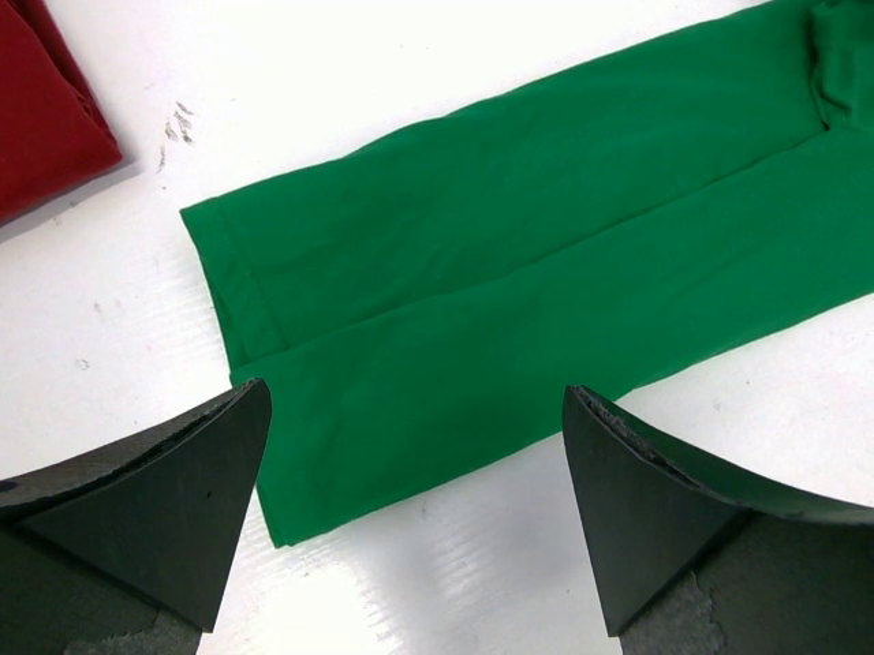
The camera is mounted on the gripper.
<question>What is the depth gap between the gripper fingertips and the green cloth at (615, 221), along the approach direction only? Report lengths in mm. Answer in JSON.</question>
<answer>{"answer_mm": 165}</answer>
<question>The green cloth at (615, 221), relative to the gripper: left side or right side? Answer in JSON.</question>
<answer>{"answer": "right"}</answer>
